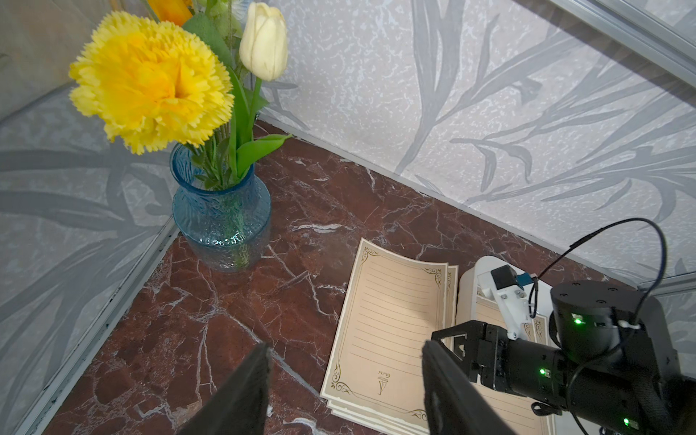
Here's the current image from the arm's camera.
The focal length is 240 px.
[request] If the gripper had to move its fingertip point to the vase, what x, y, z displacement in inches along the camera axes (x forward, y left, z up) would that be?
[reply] [7.7, 5.8, 1.8]
